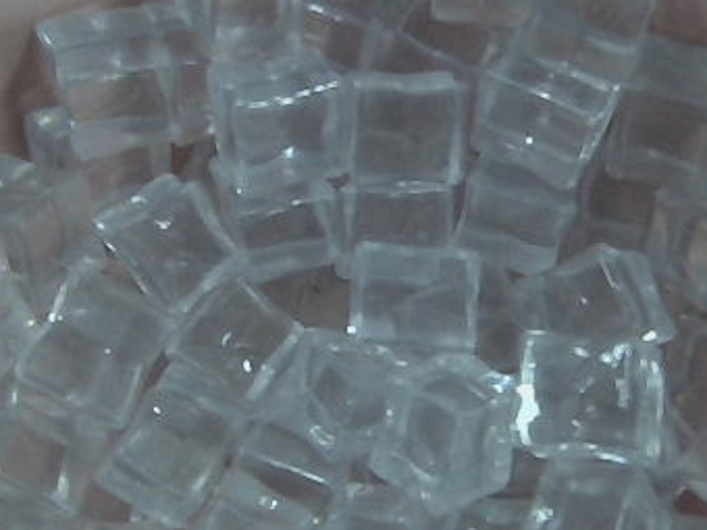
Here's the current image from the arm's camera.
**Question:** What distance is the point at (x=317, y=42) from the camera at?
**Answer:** approximately 0.198 m

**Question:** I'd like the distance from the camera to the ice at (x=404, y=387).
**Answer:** approximately 0.188 m

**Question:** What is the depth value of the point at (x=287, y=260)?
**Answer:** approximately 0.203 m

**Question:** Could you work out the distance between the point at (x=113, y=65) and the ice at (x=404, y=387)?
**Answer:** approximately 0.084 m

